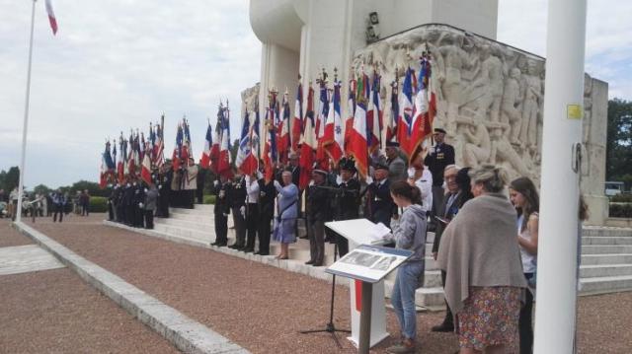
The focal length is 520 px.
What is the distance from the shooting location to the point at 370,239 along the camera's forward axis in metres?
4.95

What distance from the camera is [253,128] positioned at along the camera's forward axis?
1269cm

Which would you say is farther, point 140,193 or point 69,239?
point 140,193

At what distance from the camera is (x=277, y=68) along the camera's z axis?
71.2 ft

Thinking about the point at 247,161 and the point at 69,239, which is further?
the point at 69,239

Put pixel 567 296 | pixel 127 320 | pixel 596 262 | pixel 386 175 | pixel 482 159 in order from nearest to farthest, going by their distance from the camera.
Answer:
1. pixel 567 296
2. pixel 127 320
3. pixel 386 175
4. pixel 596 262
5. pixel 482 159

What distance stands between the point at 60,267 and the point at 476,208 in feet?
32.1

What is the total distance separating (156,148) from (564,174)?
1960cm

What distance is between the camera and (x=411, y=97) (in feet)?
36.3

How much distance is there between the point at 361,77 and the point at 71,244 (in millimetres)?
9208

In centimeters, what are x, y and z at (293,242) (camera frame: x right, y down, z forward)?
(-45, 132, 1061)

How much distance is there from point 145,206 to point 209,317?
13.3m

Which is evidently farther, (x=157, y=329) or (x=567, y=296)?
(x=157, y=329)

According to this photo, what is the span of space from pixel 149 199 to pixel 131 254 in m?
6.53

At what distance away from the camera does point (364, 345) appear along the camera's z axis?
12.9 ft

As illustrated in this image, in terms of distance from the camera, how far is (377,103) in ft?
38.8

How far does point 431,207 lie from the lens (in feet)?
32.0

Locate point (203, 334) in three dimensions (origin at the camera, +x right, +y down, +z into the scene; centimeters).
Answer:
(-112, 158, 523)

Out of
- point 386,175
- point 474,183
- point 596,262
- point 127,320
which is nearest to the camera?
point 474,183

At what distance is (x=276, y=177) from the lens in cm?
1201

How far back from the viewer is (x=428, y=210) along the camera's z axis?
371 inches

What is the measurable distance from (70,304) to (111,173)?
1858 centimetres

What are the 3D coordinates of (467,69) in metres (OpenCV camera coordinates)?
(4.27, -3.04, 14.73)
